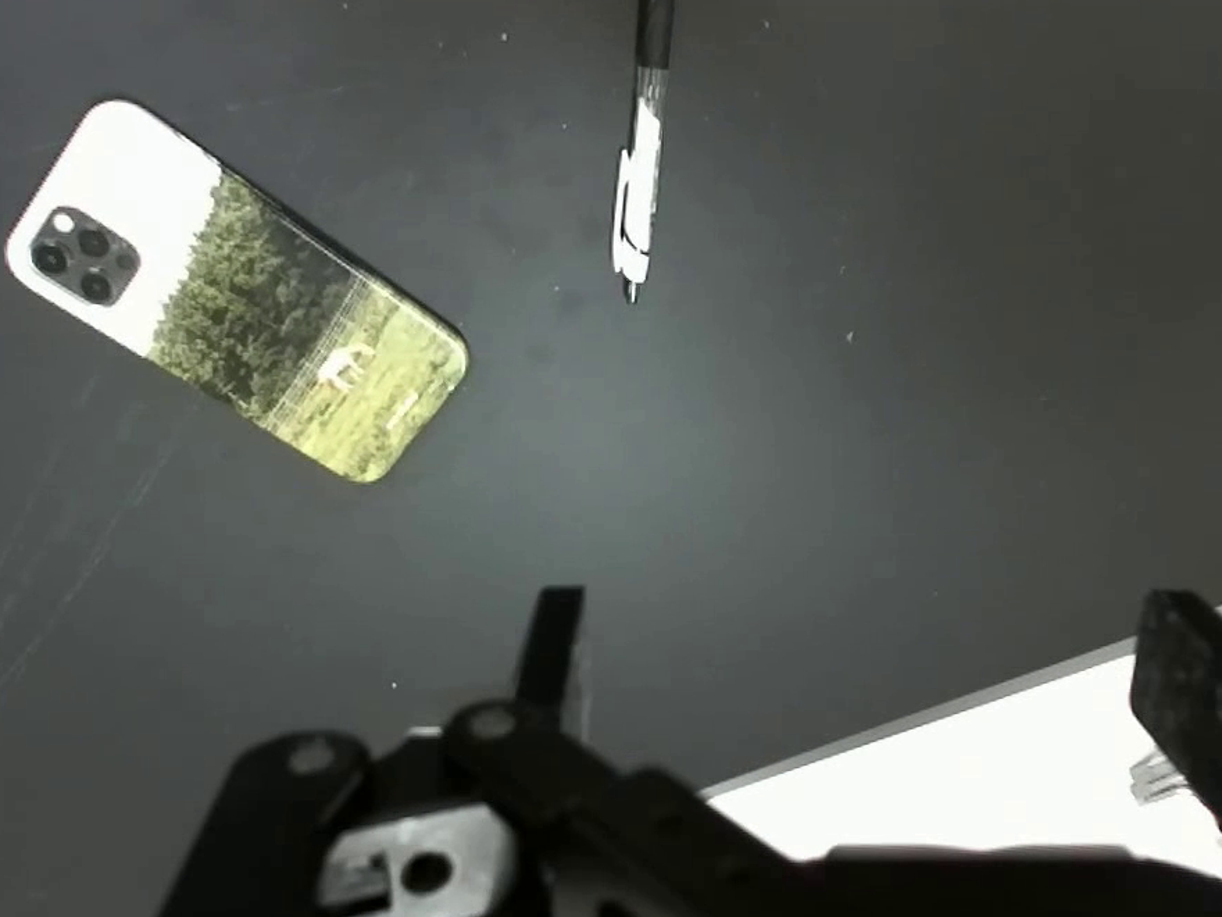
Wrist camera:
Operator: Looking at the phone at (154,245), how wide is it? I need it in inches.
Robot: 2.9 inches
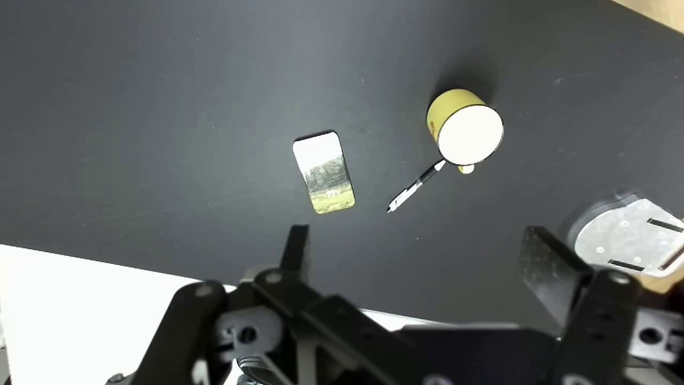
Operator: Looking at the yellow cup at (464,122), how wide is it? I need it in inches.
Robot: 4.7 inches
